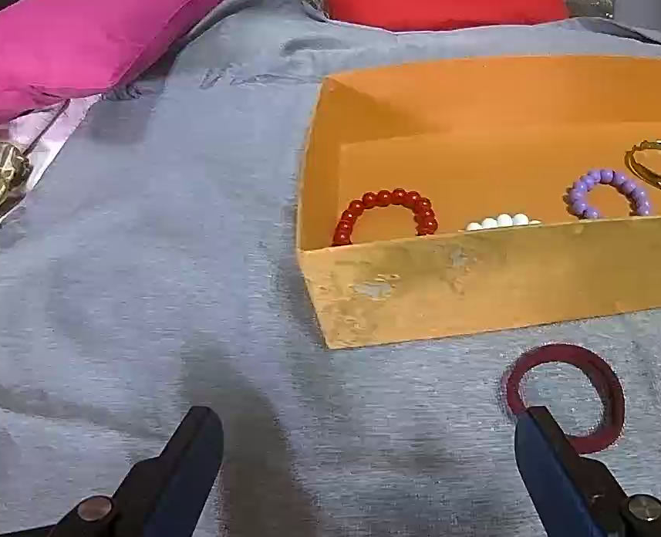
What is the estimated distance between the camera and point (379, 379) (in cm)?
20.9

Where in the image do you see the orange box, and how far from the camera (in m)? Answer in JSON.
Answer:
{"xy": [588, 284], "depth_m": 0.185}

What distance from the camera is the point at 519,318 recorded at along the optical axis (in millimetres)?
202

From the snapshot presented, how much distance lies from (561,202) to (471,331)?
11.7cm

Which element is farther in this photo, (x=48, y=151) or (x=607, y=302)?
(x=48, y=151)

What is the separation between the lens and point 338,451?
18.7 centimetres

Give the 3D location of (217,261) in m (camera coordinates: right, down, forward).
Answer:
(-0.071, -0.005, 0.293)

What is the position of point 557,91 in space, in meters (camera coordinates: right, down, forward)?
(0.171, -0.138, 0.315)

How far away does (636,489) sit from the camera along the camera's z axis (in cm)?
14.0

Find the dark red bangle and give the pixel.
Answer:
(566, 396)

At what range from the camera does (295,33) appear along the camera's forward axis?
0.53 m

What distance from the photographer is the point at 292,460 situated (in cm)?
18.8

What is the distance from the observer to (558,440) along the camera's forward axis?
0.09 m

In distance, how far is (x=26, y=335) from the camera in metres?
0.28

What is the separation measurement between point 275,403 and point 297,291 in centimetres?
7.0

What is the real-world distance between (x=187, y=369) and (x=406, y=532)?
0.14 m

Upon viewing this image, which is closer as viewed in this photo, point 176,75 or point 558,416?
point 558,416

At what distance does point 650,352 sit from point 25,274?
43.0 cm

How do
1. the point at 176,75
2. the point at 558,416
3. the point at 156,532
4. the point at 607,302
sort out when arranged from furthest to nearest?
the point at 176,75 → the point at 607,302 → the point at 558,416 → the point at 156,532
